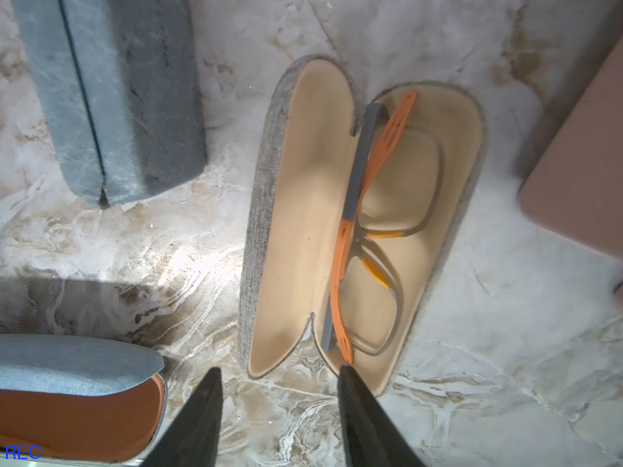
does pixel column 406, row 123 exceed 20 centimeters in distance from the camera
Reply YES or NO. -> NO
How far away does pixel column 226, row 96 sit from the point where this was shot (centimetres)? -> 14.2 centimeters
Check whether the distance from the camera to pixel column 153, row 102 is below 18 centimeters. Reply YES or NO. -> YES
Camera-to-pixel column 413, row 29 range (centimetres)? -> 13.8 centimeters
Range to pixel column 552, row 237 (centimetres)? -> 18.1 centimeters
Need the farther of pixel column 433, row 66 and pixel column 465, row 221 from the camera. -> pixel column 465, row 221
